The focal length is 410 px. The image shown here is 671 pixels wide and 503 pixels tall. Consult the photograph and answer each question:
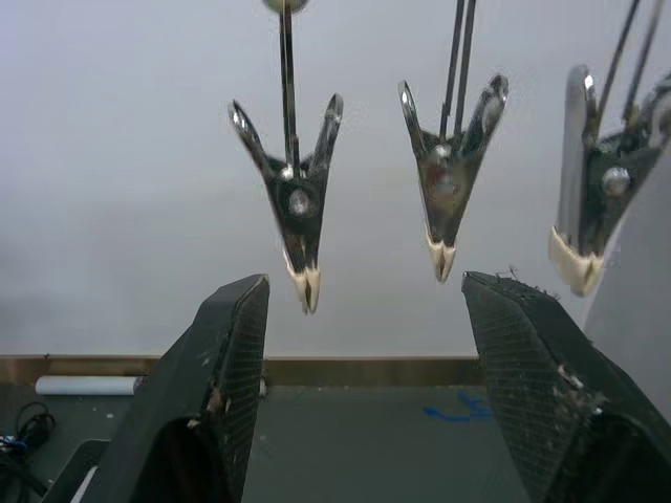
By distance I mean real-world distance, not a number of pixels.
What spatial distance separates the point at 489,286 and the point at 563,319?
0.020m

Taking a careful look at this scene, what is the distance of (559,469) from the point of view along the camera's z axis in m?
0.064

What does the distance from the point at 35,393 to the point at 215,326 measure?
1.283 metres

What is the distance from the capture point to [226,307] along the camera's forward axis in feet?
0.261

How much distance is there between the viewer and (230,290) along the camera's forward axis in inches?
3.48

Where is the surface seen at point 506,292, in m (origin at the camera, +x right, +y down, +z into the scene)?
(0.036, 0.009, 0.085)

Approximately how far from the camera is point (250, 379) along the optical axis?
0.079 metres

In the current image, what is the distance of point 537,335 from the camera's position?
0.231ft

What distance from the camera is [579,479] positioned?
6.2 centimetres

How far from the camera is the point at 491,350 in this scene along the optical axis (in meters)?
0.091

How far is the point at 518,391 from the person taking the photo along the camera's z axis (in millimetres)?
76

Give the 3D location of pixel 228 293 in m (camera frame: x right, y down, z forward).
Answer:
(-0.022, 0.009, 0.086)

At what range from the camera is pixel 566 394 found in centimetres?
6.2

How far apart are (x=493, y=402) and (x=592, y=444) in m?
0.030

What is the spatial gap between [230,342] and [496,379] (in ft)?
0.184

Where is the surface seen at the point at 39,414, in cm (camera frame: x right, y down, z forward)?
(-69.3, 39.0, 95.5)

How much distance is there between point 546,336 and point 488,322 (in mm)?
23
